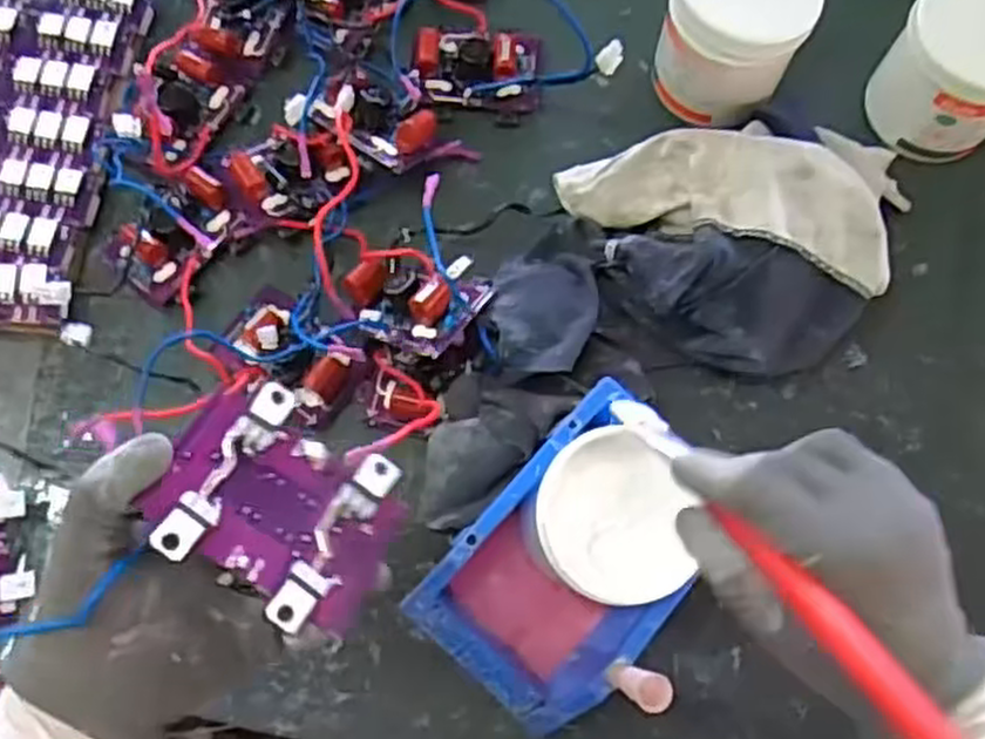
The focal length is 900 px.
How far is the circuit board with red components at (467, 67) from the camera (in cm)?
66.3
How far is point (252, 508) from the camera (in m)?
0.360
